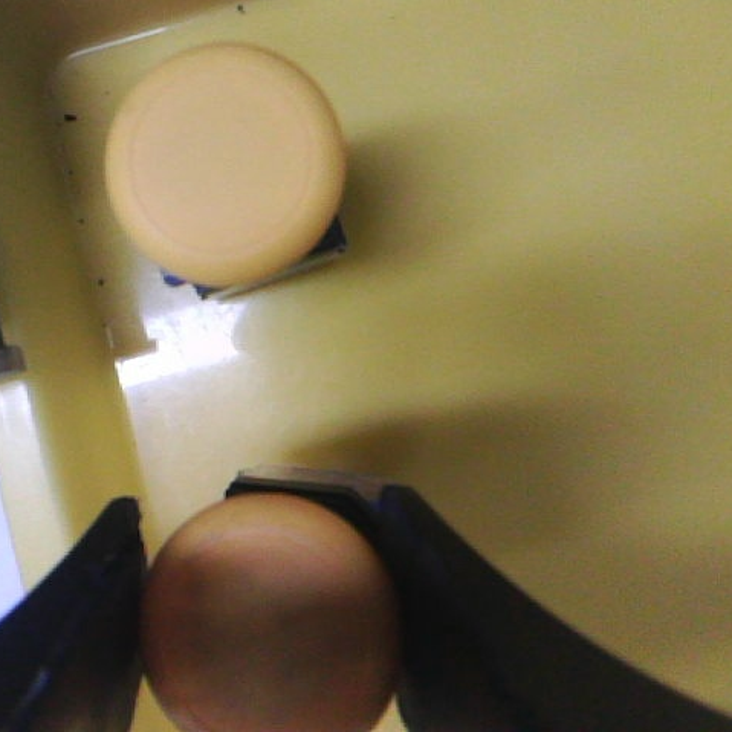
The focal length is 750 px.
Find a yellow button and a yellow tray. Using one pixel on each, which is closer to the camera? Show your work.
Yellow button: at (226, 144), depth ≈ 12.2 cm
Yellow tray: at (523, 343), depth ≈ 19.2 cm
Depths: 12.2 < 19.2
Closer: yellow button
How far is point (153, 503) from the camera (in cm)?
19.9
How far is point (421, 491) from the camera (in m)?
0.194
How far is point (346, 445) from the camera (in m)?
0.195
